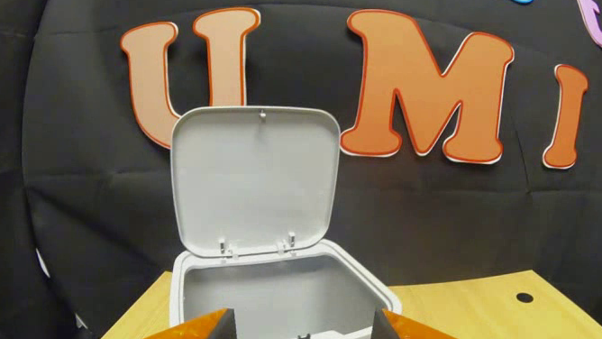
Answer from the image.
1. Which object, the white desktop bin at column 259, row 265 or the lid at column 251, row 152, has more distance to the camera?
white desktop bin
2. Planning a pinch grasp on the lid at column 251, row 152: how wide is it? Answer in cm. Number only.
20.5
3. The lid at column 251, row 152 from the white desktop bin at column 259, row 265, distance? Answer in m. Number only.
0.179
